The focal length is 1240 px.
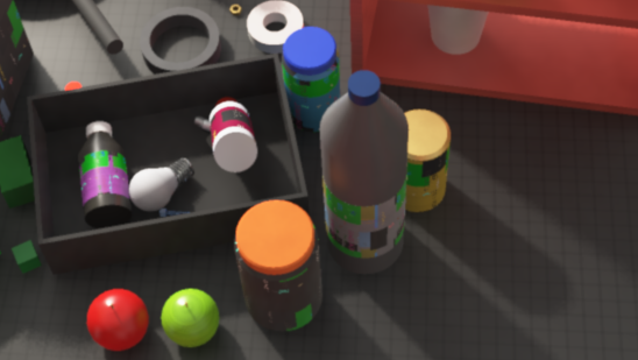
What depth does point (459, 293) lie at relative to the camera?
1.384 meters

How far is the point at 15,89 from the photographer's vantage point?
5.029ft

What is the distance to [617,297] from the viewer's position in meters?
1.374

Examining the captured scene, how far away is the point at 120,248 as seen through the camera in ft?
4.561

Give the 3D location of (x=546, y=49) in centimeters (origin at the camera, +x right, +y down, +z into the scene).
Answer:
(28.1, -16.1, 153.2)

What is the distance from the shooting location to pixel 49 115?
1.481m

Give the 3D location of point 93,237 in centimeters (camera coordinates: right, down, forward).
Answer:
(-24.8, 6.3, 135.7)

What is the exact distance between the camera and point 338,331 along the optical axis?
136.5 cm

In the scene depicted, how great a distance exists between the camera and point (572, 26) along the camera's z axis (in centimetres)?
154.9

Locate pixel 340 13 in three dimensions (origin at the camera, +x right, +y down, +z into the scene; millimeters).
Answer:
(28, -214, 1591)

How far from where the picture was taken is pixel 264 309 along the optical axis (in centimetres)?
131.9

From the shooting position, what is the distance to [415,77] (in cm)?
151.8
